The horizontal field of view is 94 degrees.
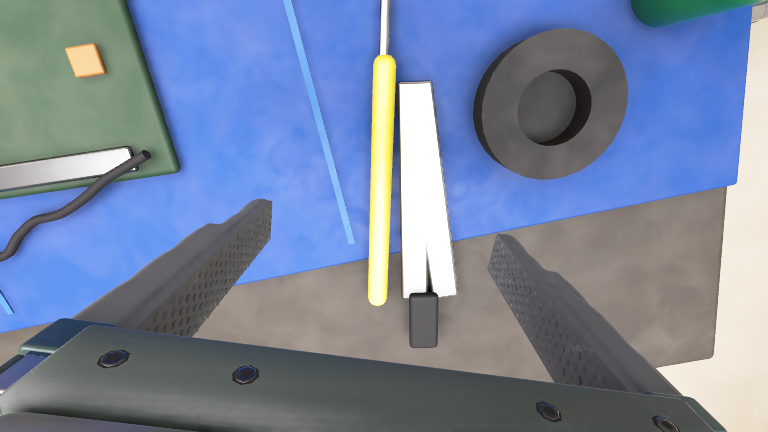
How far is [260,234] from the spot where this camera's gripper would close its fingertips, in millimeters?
67

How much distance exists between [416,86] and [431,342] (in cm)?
23.8

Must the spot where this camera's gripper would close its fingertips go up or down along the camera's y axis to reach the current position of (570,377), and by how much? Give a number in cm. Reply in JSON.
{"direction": "down", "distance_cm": 4.2}

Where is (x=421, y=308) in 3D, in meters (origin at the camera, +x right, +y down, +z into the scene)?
(0.036, 0.088, 0.340)

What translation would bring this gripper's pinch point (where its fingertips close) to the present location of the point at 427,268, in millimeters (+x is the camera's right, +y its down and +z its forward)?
(42, 38, 131)

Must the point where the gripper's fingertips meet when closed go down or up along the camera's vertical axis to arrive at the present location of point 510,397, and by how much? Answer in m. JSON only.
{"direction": "down", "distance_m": 0.025}

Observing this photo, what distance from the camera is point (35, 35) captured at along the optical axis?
27.2 cm

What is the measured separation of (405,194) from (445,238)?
0.056m

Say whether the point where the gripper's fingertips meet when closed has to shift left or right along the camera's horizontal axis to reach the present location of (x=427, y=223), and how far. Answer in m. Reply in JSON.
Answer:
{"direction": "right", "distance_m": 0.040}

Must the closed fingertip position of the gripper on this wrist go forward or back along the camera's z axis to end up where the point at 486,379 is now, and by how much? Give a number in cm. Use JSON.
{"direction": "back", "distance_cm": 13.2}

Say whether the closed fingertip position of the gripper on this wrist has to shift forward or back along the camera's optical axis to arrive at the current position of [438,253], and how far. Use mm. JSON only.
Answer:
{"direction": "forward", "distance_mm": 125}

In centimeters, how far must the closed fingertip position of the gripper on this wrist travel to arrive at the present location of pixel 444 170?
13.0

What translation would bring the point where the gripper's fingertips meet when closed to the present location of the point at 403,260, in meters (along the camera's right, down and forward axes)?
(0.019, 0.030, 0.127)

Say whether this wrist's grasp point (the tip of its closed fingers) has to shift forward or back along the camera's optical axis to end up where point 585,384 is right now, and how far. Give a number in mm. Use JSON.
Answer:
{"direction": "back", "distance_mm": 96}

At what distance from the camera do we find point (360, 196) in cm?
32.2

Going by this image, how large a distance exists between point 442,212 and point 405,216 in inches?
1.31

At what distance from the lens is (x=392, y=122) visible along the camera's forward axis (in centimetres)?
28.9

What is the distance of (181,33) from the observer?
28.1 cm

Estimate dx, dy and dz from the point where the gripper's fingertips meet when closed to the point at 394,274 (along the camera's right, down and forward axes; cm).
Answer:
(1.1, 4.6, 14.5)

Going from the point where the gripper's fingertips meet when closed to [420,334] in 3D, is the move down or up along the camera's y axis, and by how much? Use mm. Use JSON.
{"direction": "down", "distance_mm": 103}
